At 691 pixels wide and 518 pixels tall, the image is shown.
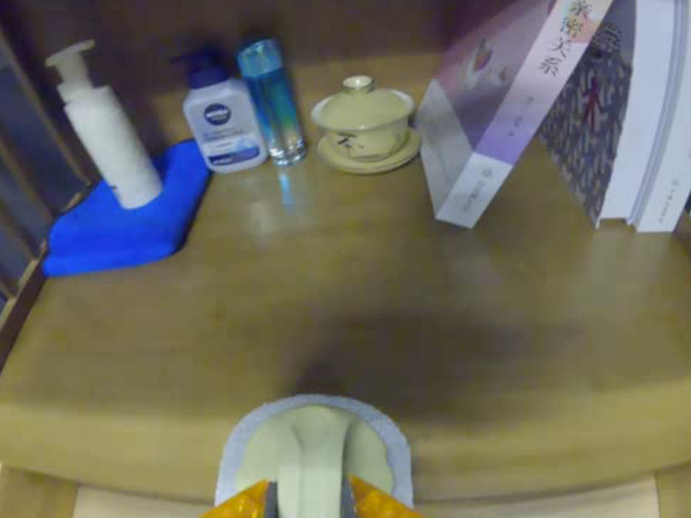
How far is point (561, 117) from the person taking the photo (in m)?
0.349

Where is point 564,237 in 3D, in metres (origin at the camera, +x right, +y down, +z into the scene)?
(0.161, -0.022, 0.317)

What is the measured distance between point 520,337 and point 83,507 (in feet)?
1.251

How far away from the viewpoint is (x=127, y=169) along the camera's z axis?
37.5cm

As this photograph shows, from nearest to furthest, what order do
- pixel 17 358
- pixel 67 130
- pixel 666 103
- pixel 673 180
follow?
pixel 666 103
pixel 673 180
pixel 17 358
pixel 67 130

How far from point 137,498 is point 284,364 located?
0.664 feet

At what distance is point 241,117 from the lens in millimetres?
389

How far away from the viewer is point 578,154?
13.07 inches

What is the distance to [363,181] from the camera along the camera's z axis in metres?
0.396

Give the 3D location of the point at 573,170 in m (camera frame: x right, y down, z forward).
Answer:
(0.187, -0.088, 0.347)

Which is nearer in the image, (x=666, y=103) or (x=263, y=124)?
(x=666, y=103)

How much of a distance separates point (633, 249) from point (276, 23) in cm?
35.3

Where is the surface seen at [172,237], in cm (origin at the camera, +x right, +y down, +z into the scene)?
(-13.9, -2.2, 35.9)

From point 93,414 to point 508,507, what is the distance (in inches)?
11.63

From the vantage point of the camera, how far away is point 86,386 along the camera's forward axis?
27.3 cm

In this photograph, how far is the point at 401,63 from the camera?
0.389 meters

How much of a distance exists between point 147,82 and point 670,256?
48.0cm

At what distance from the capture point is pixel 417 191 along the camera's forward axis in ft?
1.236

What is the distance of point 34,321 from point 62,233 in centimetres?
9.3

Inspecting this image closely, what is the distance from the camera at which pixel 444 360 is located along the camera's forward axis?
0.259m

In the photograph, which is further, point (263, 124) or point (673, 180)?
point (263, 124)

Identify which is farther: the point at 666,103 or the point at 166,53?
the point at 166,53

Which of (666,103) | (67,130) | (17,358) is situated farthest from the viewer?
(67,130)
